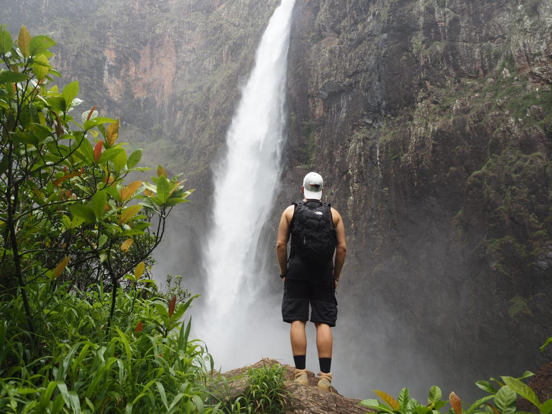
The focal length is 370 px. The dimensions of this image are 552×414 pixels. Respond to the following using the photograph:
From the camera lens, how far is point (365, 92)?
16.0m

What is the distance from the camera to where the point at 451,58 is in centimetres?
1316

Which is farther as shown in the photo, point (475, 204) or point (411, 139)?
point (411, 139)

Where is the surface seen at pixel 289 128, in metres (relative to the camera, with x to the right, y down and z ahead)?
(0.71, -4.11, 19.33)

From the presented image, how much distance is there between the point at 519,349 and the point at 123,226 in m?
10.8

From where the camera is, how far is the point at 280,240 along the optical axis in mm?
3271

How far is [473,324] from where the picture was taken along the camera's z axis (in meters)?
10.6

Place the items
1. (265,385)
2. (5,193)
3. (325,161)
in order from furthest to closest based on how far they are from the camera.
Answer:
1. (325,161)
2. (265,385)
3. (5,193)

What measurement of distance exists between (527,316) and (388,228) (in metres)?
5.30

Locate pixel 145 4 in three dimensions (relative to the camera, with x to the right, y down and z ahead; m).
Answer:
(-12.70, -19.64, 35.62)

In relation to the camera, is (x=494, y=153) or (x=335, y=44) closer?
(x=494, y=153)

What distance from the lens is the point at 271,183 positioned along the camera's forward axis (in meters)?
19.3

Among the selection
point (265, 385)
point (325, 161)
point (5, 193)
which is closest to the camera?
point (5, 193)

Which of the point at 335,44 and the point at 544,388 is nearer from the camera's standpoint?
the point at 544,388

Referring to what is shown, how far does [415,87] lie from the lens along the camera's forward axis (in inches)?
551

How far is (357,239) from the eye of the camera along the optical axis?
1467cm

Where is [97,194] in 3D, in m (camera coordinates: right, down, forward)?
(-0.83, -0.06, 1.70)

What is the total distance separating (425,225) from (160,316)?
1177cm

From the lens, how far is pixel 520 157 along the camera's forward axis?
10.3 m

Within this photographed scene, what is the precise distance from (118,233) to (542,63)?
12686 millimetres

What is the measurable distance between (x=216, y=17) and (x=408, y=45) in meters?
22.9

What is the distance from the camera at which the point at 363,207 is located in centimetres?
1474

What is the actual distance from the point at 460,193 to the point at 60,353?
12.1m
